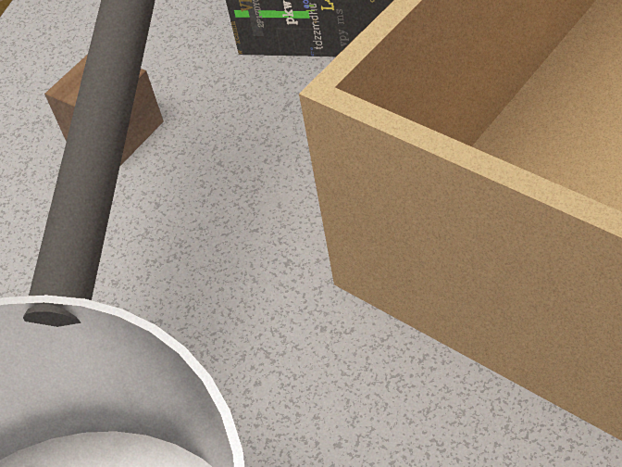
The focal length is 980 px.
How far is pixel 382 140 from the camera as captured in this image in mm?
349

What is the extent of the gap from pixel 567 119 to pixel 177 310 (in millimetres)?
219

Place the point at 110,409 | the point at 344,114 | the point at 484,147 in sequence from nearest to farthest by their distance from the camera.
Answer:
the point at 344,114 → the point at 110,409 → the point at 484,147

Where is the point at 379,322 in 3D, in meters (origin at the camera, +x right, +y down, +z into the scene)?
(0.031, 0.040, 0.439)

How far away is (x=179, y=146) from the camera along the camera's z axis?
0.525m

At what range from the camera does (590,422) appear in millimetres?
394

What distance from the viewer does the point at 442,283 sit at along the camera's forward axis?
1.284ft

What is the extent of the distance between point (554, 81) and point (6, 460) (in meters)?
0.327

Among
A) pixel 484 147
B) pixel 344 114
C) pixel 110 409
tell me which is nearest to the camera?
pixel 344 114

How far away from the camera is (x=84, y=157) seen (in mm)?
377

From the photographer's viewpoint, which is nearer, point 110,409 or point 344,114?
point 344,114

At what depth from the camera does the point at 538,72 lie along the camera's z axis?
1.714 ft

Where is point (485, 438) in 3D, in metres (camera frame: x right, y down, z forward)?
(0.071, 0.083, 0.397)

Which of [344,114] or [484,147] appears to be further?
[484,147]

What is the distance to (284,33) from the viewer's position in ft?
1.795

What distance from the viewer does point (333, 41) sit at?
0.545 m

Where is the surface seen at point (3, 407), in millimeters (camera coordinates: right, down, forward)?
(-122, 69, 394)

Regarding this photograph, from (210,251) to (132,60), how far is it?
0.110 m

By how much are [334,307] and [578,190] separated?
0.131 m

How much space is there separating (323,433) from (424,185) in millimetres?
120

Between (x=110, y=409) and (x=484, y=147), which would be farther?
(x=484, y=147)

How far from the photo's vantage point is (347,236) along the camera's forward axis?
41.5 cm

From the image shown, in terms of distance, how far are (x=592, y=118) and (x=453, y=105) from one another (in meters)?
0.088
